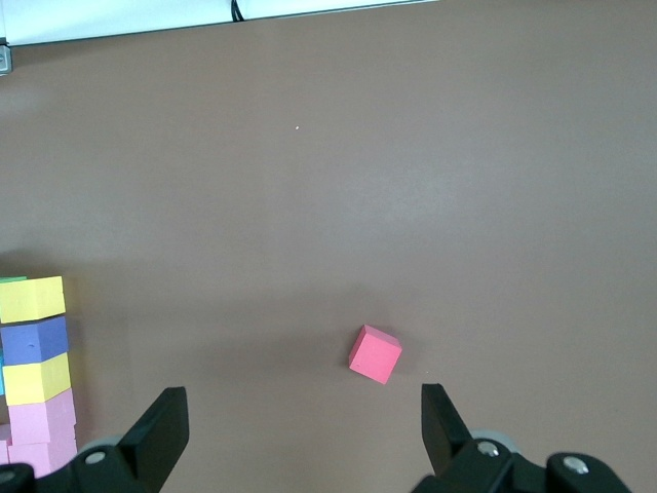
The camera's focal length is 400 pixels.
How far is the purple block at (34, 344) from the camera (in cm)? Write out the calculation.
Actual size ≈ 6.0 cm
Opposite edges: (31, 323), (38, 362)
Apparent size = √((38 − 31)² + (362 − 323)²) = 40 px
Depth = focal length × actual size / apparent size = 400 × 6.0 / 40 = 60.0 cm
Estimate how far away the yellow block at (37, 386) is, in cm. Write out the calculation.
Actual size ≈ 6.1 cm
Opposite edges: (33, 364), (41, 402)
Apparent size = √((41 − 33)² + (402 − 364)²) = 39 px
Depth = focal length × actual size / apparent size = 400 × 6.1 / 39 = 62.6 cm
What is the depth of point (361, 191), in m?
0.638
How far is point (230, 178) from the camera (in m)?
0.647
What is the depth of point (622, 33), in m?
0.609
